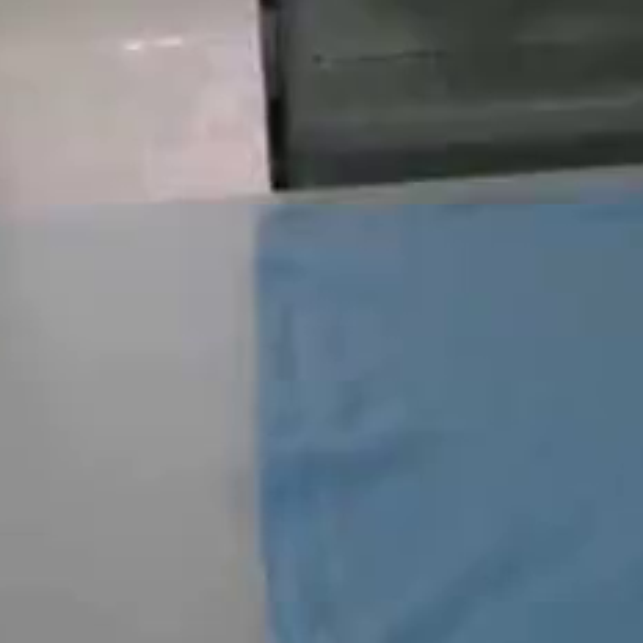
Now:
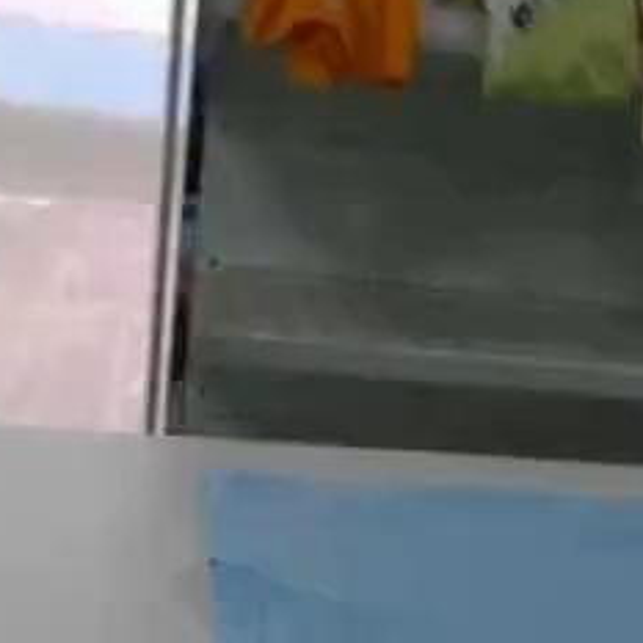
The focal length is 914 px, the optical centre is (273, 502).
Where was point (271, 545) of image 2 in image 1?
[306, 252]
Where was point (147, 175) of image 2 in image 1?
out of view
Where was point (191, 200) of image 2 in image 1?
out of view
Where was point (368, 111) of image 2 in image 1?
out of view
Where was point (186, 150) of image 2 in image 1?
out of view
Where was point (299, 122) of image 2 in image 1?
out of view
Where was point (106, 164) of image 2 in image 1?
out of view
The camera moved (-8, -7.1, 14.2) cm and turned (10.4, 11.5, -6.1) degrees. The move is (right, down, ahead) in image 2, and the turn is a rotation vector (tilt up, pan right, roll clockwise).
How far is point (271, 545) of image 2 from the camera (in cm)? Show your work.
Same point in image 1: (306, 252)
Lens distortion: small
Without the rotation = (306, 252) rotated by (-10.4, -11.5, 6.1) degrees = (140, 417)
Disparity in x = 140 - 271 = -131 px
Pixels from centre = 140 - 273 = -133 px
Depth = (focal length * move right - pixels from centre * move ahead) / disparity = (914 * (-8) - (-133) * 14.2) / (-131) = (-7312 - (-1888.6)) / (-131) = -5423.4 / (-131) = 41.4 cm
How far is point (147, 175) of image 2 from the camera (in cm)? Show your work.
Same point in image 1: out of view, so can't triangulate
Estimated depth: about 148.9 cm
